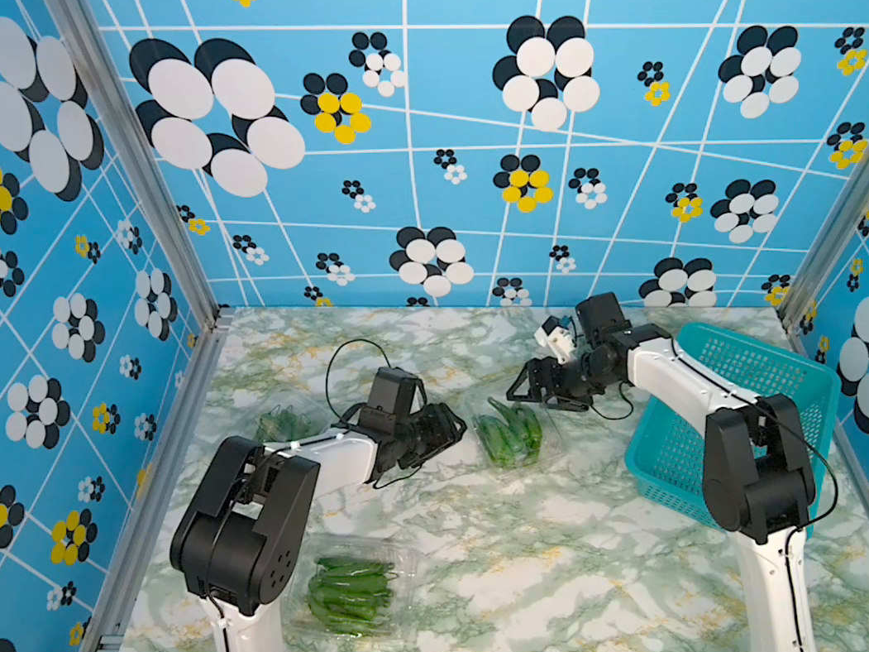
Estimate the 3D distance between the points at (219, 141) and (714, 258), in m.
0.918
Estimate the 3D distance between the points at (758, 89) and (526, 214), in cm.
40.4
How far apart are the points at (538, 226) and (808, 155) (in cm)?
45.3
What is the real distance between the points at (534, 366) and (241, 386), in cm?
54.7
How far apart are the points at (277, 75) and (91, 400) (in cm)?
55.3
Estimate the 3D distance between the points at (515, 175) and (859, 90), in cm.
52.7
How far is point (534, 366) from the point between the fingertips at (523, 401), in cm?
10.1
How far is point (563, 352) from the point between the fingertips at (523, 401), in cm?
11.2
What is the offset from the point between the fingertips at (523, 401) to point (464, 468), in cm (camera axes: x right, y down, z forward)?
-9.9, 11.0, -0.7
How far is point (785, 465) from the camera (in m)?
0.624
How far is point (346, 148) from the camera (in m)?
1.001
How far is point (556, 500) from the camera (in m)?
0.972
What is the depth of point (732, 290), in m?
1.233
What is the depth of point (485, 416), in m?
1.036
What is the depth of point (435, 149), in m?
1.007
